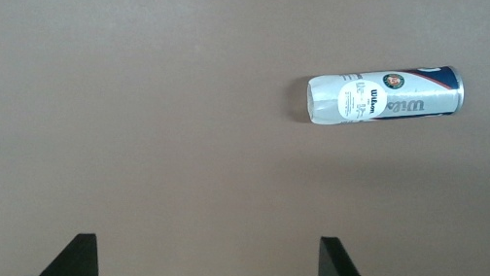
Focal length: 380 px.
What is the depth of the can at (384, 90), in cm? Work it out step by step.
True size ~ 7.2 cm
Endpoints: (383, 71), (387, 119)
Size in the image = sqrt((387 - 383)**2 + (119 - 71)**2) = 48 px
Distance = focal length * true size / size in the image = 380 * 7.2 / 48 = 57.0 cm
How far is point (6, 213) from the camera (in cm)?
68.6
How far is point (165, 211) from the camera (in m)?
0.669
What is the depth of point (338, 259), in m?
0.129
